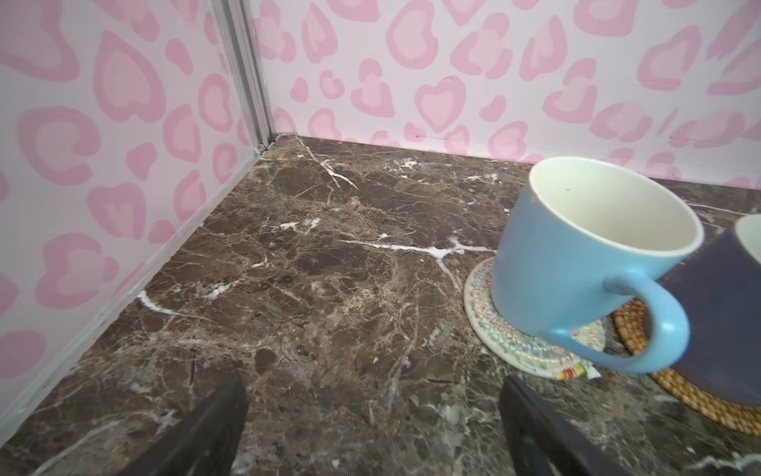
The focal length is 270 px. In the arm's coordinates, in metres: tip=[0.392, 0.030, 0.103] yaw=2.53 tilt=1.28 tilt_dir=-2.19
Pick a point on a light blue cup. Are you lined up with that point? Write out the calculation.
Light blue cup: at (577, 255)
Where the gripper would land if lowered straight down: (363, 453)
Offset right in the picture ~ 0.109 m
Offset up in the picture ~ 0.059 m
Picture right, in the arm's axes = (cos(yaw), sin(yaw)) = (cos(2.53), sin(2.53)) = (-0.819, 0.574)
Picture up, in the arm's axes = (-sin(yaw), cos(yaw)) = (-0.574, -0.819)
Move = offset right * picture right + offset up * picture up = 0.109 * (-0.819, 0.574) + 0.059 * (-0.574, -0.819) = (-0.123, 0.014) m
Target = tip + move = (0.392, 0.030) + (-0.123, 0.014) = (0.269, 0.044) m
Distance to move = sqrt((-0.123)**2 + 0.014**2) = 0.124 m
Lined up (within 0.02 m)? 0.124 >= 0.02, so no
